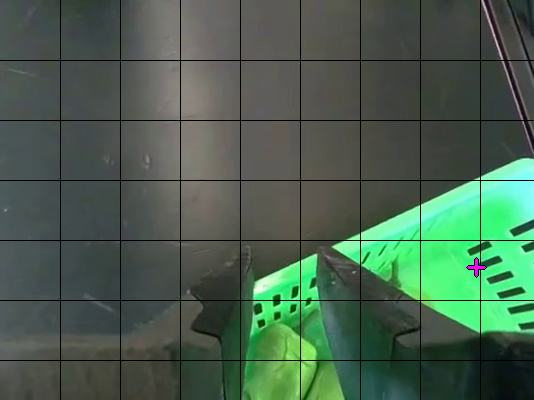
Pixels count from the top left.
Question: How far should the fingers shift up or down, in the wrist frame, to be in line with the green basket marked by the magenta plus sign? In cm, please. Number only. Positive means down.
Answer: +1.9

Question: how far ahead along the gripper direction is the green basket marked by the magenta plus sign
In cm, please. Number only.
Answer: 3.2

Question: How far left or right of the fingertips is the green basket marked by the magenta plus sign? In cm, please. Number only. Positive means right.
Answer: +8.0

